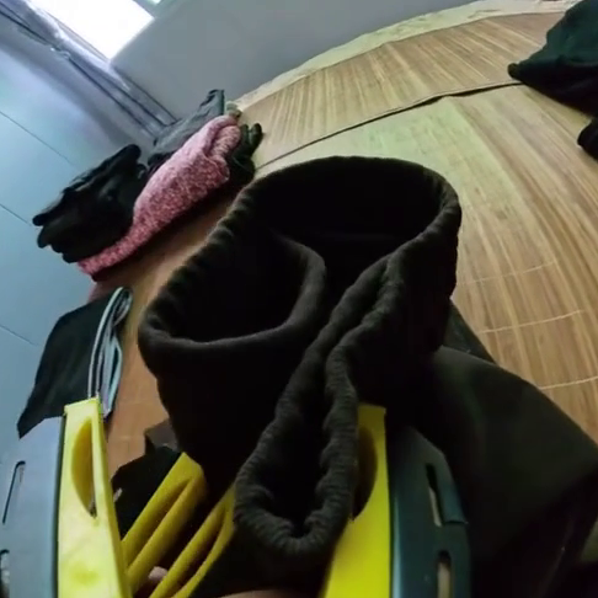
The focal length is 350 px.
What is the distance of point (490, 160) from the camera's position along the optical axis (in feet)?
1.82

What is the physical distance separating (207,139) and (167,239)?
0.32 metres

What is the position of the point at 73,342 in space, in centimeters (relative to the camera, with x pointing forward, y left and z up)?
(80.7, 59.8, -8.3)

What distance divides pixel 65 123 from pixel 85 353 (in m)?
2.54

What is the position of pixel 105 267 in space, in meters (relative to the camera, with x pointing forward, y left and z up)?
(1.124, 0.662, 0.146)

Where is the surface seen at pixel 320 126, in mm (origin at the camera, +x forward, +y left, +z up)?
(978, -75, 494)

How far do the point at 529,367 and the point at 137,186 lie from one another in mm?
1211

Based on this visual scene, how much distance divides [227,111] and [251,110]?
118mm

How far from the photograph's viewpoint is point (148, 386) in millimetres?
625

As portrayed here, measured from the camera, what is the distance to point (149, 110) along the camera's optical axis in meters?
2.63

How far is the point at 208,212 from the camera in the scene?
0.97 m

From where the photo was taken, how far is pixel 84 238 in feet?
3.36

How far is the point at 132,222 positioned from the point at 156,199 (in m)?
0.13

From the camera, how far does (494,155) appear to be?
560 millimetres

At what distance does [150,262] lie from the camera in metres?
0.99

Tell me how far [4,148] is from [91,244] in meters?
1.71

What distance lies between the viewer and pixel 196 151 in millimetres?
937

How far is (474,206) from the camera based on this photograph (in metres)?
0.51
